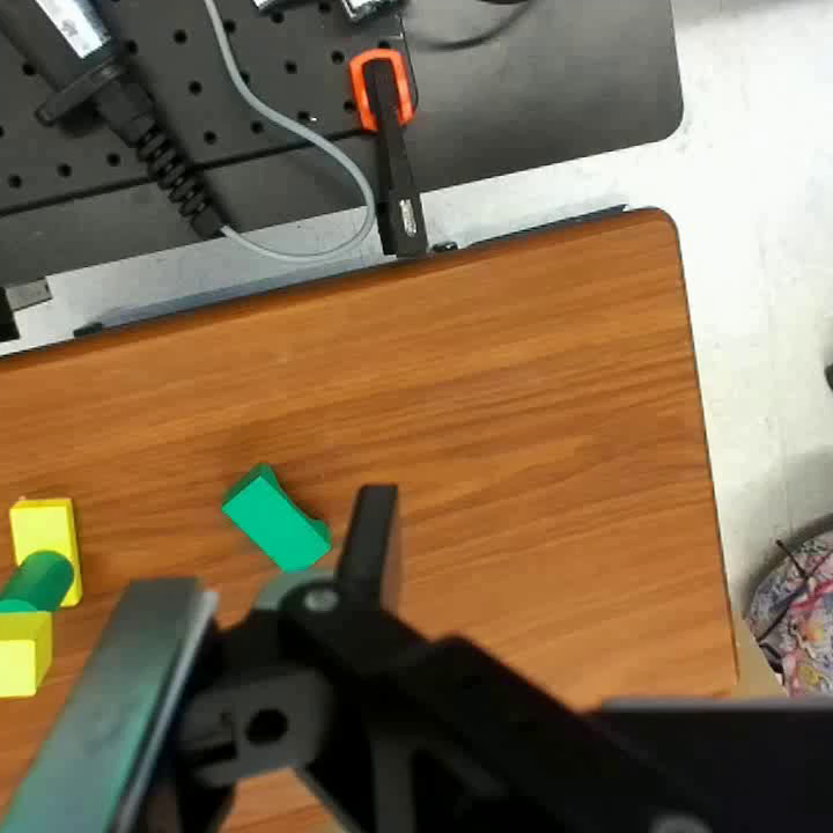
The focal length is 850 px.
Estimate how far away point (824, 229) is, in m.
1.291
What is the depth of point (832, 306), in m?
1.327
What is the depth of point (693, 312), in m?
1.288
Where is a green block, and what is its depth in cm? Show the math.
Pixel: (292, 536)
Endpoints: (238, 482), (317, 560)
Size in pixels = √((317 − 238)² + (560 − 482)²) = 111 px
Real size ≈ 6.2 cm
Distance = focal length × real size ÷ size in pixels = 850 × 6.2 ÷ 111 = 47.5 cm
